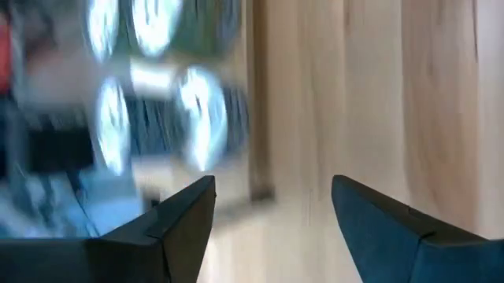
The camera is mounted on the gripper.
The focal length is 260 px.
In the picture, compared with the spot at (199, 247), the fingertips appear higher.
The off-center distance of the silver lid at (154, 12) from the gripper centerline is 9.0 cm left.
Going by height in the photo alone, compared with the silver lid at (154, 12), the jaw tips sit lower.
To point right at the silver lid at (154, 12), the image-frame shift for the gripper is up.
